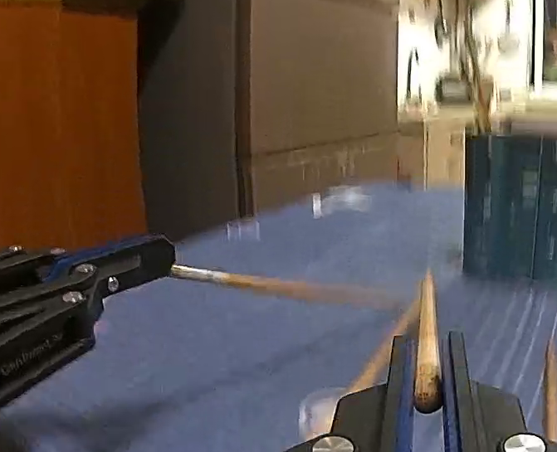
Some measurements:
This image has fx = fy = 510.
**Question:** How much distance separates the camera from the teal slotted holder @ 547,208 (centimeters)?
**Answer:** Looks like 37.3 centimeters.

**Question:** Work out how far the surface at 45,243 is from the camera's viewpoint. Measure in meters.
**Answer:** The camera is 0.917 meters from the surface at 45,243.

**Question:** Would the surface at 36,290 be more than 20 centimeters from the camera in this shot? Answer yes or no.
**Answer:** no

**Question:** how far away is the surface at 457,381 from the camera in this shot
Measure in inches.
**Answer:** About 3.9 inches from the camera.

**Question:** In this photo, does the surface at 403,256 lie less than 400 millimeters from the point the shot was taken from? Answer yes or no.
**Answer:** no

